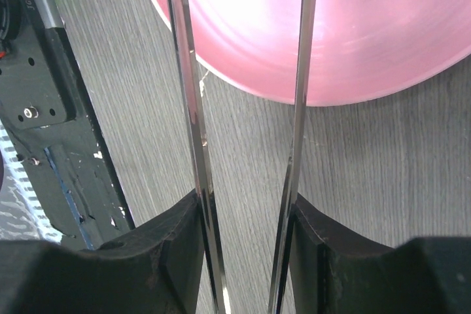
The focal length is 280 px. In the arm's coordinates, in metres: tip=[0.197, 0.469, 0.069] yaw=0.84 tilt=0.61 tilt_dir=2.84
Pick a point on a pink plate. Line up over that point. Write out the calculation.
Pink plate: at (388, 42)
Where the gripper would land: (268, 162)
Gap right in the image ≈ 0.064 m
Gap up in the image ≈ 0.077 m
Image right, in the arm's axes = (cos(yaw), sin(yaw)) = (cos(0.84), sin(0.84)) = (0.667, 0.745)
Image up, in the arm's axes = (-sin(yaw), cos(yaw)) = (-0.745, 0.667)
Move = gap right × image right + gap up × image up = 0.064 × (0.667, 0.745) + 0.077 × (-0.745, 0.667) = (-0.015, 0.099) m
Target = tip + move = (0.197, 0.469) + (-0.015, 0.099) = (0.182, 0.568) m
Length of the move = √((-0.015)² + 0.099²) = 0.100 m
Lined up before the move (within 0.02 m)? 0.100 ≥ 0.02, so no
